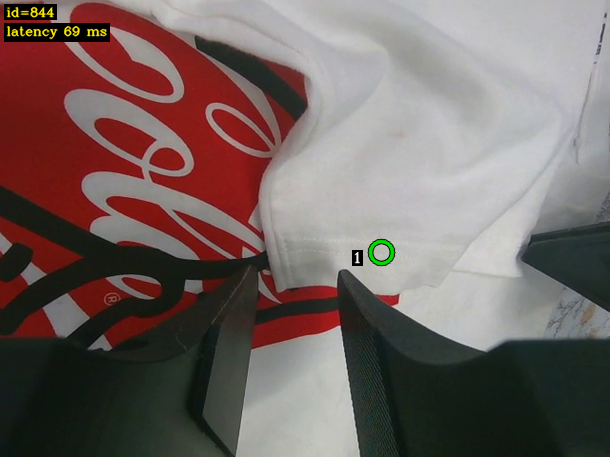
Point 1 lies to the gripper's right.
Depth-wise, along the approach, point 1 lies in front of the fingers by 16 millimetres.
